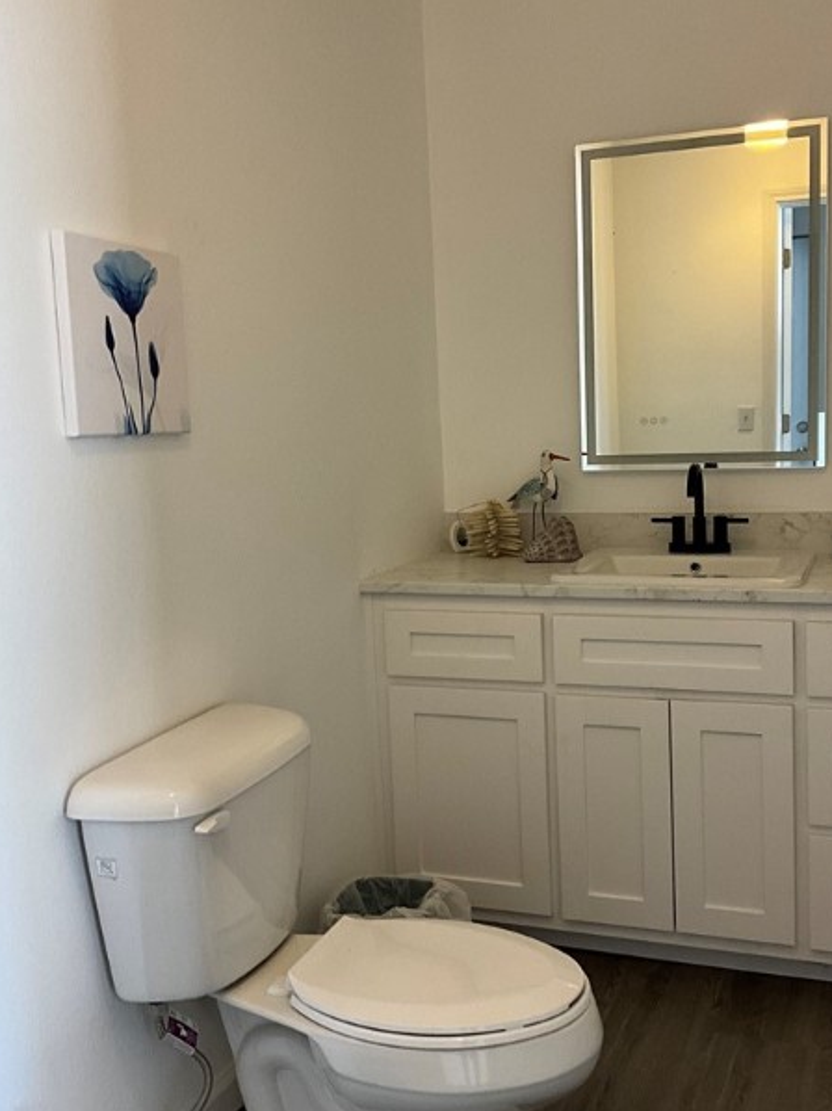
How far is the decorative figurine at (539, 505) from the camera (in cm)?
298.5
